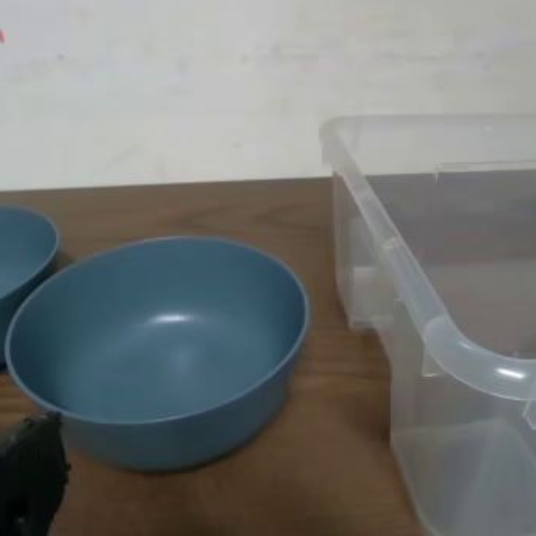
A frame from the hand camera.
Measured from the fingertips, the container at pixel <482, 357> is 9 cm away.
